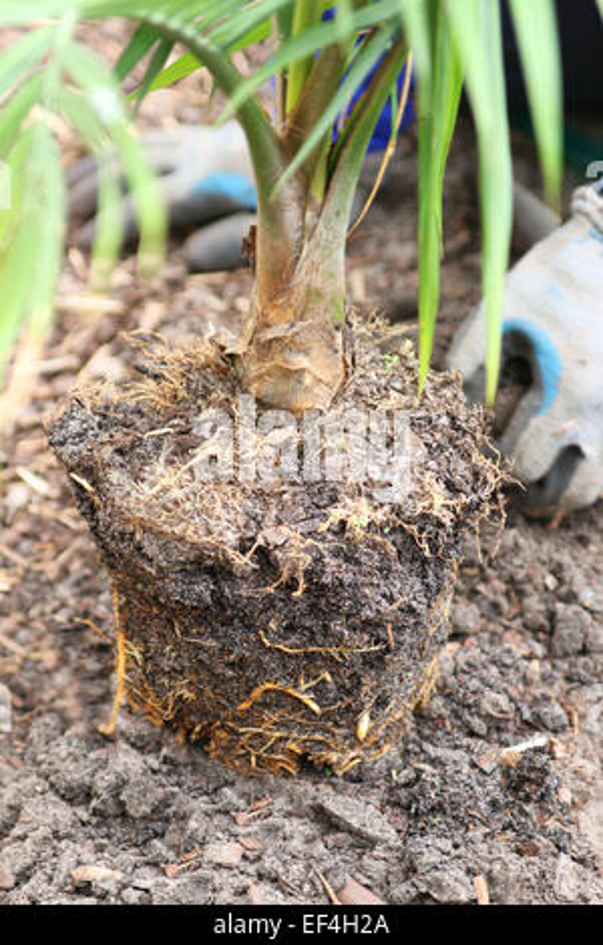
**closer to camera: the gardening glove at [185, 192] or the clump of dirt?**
the clump of dirt

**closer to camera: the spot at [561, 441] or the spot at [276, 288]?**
the spot at [276, 288]

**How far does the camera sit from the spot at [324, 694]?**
59.2 cm

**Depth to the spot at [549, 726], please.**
65.6 cm

